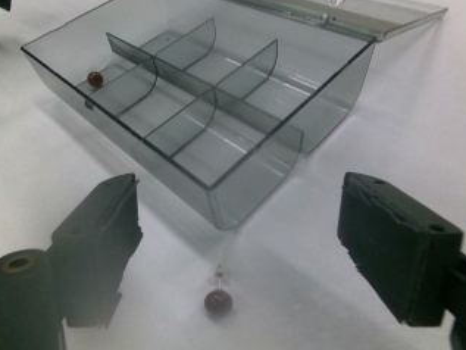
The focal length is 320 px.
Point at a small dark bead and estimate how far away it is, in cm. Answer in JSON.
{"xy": [218, 302], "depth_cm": 12.6}
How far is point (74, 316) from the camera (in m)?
0.067
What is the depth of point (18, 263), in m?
0.063
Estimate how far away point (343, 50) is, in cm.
17.9
